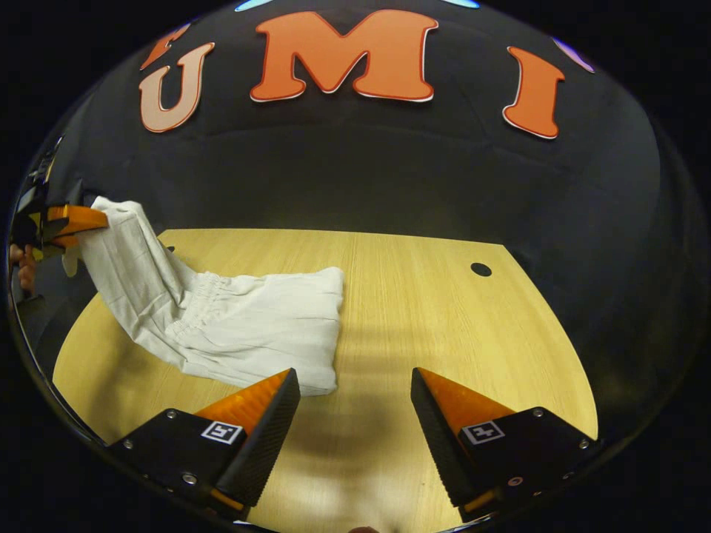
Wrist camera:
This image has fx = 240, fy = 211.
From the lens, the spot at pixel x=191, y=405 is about 21.2cm away.
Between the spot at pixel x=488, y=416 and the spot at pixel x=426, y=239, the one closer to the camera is the spot at pixel x=488, y=416.
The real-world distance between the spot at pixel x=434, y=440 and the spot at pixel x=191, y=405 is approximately 32.1cm.
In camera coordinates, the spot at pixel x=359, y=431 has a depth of 21.8cm.
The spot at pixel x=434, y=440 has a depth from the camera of 7.9cm.
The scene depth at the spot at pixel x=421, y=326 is 36.7cm.
